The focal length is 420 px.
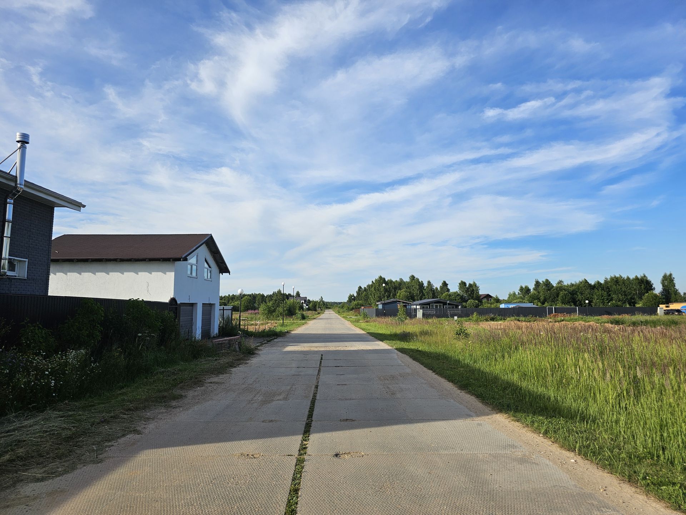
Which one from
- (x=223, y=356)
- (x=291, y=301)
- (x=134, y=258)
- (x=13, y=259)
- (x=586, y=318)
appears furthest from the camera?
(x=291, y=301)

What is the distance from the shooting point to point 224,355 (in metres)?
15.0

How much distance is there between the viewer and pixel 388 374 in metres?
11.1

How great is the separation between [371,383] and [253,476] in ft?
19.1

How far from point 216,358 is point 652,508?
1250 centimetres

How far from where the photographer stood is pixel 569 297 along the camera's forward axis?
78.5 metres

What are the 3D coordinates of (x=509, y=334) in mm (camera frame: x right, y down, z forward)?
(5674, 2609, 14305)

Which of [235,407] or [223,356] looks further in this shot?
[223,356]

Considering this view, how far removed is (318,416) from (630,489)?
4153 mm

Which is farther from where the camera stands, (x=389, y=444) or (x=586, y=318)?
(x=586, y=318)

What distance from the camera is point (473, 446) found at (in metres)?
5.22

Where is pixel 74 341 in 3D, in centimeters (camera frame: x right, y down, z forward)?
(-570, 178, 894)

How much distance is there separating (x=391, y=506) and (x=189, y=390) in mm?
6511

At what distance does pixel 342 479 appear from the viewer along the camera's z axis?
13.6ft

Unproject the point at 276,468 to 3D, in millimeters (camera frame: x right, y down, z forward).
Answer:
(-707, 2224, 4438)

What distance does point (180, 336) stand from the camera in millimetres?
14695

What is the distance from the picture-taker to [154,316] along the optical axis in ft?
40.1

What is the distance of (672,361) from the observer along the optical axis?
7.94m

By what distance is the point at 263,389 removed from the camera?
9.13 metres

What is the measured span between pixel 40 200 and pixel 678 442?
14738 millimetres

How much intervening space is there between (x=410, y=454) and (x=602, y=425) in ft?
9.85

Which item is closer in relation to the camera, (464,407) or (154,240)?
(464,407)

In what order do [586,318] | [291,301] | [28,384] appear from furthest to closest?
[291,301]
[586,318]
[28,384]
